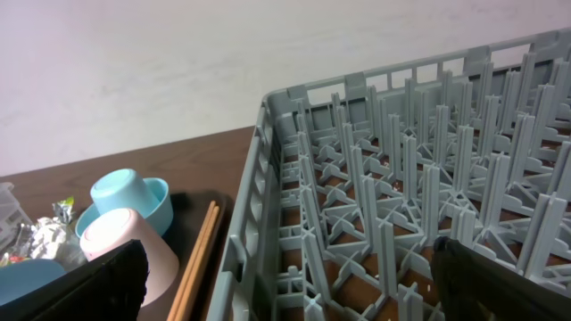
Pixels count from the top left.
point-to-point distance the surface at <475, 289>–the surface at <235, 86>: 56.0 centimeters
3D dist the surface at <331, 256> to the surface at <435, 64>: 33.0 centimeters
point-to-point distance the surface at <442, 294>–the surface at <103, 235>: 28.5 centimeters
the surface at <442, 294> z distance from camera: 8.7 centimeters
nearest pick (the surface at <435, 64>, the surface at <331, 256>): the surface at <331, 256>
